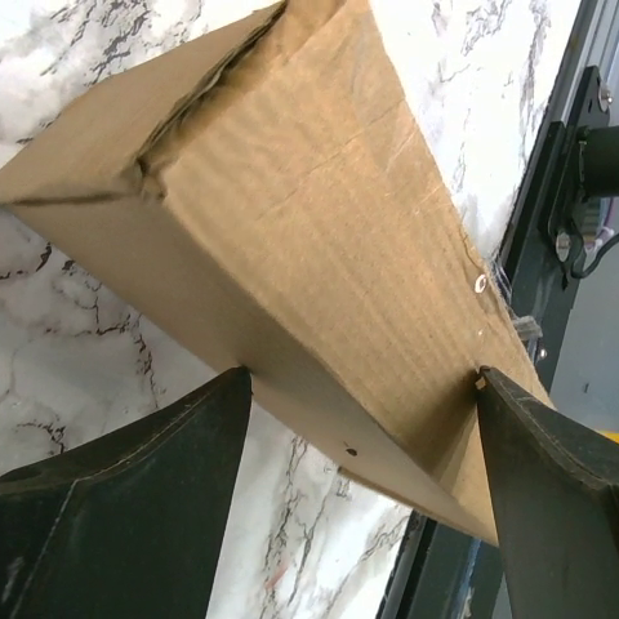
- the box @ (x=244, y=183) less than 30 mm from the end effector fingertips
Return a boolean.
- false
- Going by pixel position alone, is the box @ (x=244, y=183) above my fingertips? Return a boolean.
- true
